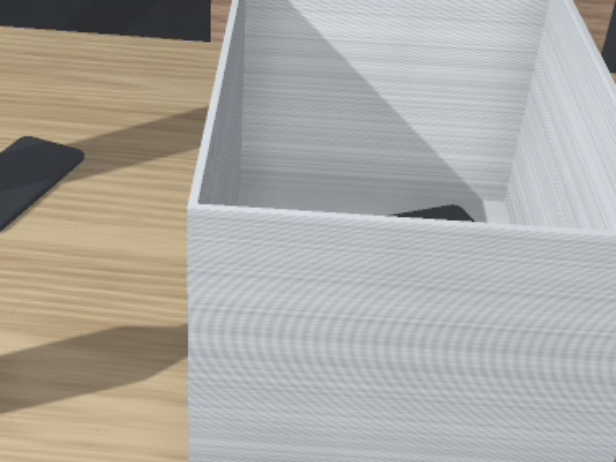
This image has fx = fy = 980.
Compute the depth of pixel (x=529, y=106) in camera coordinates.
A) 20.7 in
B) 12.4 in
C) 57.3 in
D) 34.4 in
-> D
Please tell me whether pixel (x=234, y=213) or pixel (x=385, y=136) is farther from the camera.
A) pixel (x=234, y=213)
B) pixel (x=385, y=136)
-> B
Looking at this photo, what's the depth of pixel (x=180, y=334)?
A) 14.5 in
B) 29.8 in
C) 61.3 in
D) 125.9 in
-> B
